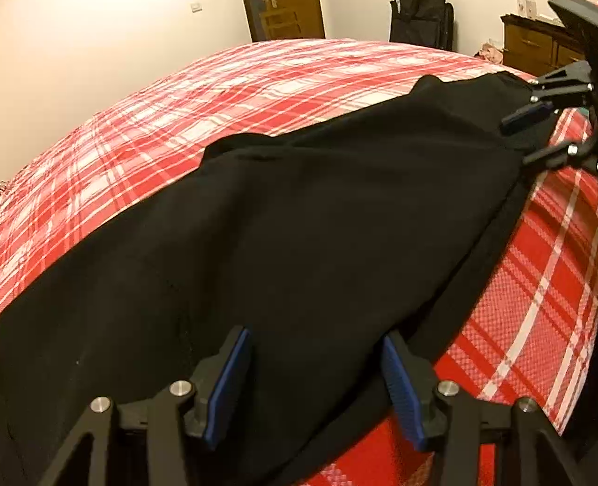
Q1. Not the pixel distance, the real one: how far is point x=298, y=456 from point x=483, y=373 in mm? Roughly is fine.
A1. Roughly 90 mm

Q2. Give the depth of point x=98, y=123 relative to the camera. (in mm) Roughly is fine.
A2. Roughly 680 mm

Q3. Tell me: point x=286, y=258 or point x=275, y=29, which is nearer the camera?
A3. Point x=286, y=258

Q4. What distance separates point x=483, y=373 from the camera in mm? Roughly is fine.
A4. Roughly 101 mm

